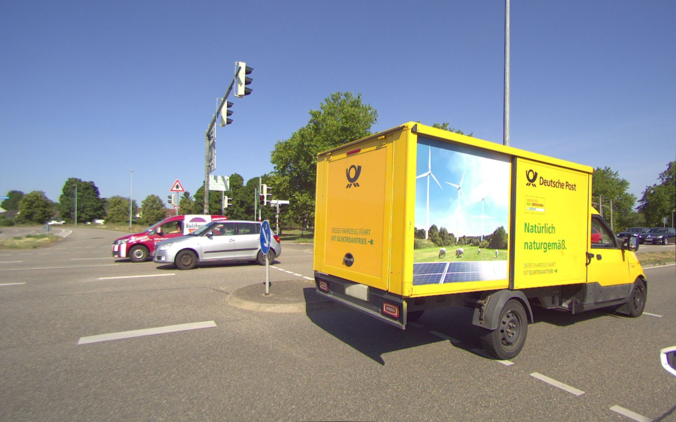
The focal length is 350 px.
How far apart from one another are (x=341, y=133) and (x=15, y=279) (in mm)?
9022

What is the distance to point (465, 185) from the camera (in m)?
3.38

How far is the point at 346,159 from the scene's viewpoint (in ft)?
8.89

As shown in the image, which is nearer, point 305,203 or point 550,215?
point 305,203

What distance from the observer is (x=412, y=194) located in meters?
3.09

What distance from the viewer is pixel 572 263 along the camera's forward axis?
4.54 meters

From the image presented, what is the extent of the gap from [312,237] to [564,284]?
12.1ft

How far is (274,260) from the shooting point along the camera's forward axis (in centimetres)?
334

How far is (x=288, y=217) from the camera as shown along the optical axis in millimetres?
3130

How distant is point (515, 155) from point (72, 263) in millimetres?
13126

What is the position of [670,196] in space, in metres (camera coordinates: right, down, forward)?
(75.07, -3.75, 78.76)

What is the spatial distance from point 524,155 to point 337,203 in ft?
8.03

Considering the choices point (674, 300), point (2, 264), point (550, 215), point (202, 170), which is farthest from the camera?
point (202, 170)

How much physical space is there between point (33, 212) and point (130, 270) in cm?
9629

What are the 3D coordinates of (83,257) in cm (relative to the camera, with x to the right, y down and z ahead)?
(-1005, 164, 1355)

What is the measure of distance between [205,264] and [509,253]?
29.6 feet

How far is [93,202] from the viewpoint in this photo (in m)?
76.8

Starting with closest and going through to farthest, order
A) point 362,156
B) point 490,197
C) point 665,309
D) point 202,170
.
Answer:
1. point 362,156
2. point 490,197
3. point 665,309
4. point 202,170

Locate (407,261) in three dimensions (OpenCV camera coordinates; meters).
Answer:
(0.59, 0.40, 3.05)

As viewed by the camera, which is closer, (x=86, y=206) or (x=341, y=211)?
(x=341, y=211)

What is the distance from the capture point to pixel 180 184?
20801mm

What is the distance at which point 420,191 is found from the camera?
3127 mm

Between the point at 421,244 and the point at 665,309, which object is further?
the point at 665,309
